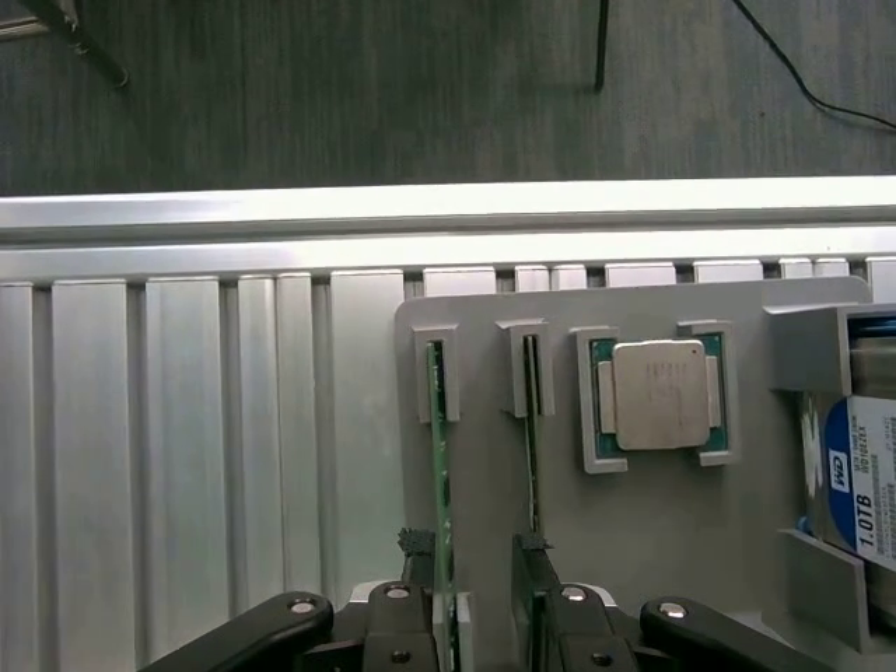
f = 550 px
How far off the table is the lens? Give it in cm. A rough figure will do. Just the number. 24
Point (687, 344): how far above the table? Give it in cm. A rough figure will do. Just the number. 2
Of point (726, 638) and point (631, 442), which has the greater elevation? point (726, 638)
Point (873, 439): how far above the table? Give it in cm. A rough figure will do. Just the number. 5
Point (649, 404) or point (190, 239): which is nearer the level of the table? point (190, 239)
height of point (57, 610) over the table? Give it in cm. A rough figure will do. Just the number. 0
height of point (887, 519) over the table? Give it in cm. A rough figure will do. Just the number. 5
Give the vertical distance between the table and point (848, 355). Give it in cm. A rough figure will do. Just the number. 5
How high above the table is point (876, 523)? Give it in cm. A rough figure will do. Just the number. 5
